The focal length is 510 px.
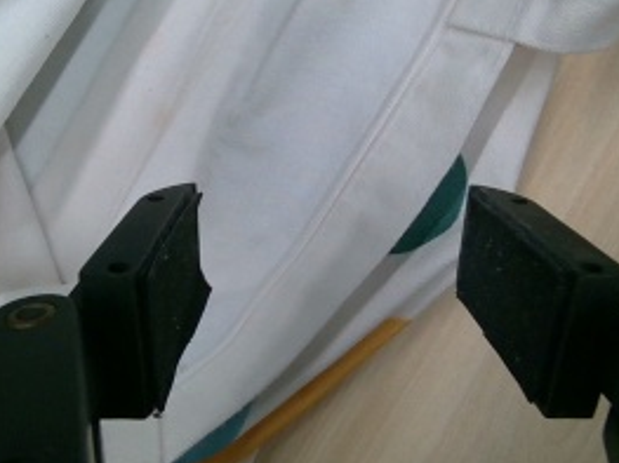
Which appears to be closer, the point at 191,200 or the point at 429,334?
the point at 191,200

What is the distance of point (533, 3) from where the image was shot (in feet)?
0.493

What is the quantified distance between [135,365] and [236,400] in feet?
0.256

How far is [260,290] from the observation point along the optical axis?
0.570ft

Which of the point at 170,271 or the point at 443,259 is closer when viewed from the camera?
the point at 170,271

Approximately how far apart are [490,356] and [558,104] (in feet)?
0.323

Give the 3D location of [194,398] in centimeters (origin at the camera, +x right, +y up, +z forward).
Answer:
(-3.6, -5.2, 16.0)

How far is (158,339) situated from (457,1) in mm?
147

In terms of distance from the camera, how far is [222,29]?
0.200 metres

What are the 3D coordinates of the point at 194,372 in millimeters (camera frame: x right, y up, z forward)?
(-38, -47, 170)

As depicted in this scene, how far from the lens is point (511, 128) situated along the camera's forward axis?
17.4 centimetres

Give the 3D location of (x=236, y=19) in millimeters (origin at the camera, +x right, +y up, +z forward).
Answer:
(-29, 84, 200)

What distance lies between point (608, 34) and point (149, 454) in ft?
0.592

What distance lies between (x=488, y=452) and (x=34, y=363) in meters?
0.169

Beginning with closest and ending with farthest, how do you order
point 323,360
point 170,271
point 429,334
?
point 170,271 → point 323,360 → point 429,334

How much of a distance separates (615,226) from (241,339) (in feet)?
0.467

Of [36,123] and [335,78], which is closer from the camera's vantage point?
[335,78]

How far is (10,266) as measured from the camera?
18.2 centimetres

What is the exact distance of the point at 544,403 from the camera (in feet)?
0.269

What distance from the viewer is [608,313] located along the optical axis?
7.5 cm

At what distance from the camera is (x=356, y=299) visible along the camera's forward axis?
16.4 centimetres

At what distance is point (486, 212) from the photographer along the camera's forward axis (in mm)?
98

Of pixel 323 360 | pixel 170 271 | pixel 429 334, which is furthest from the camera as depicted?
pixel 429 334
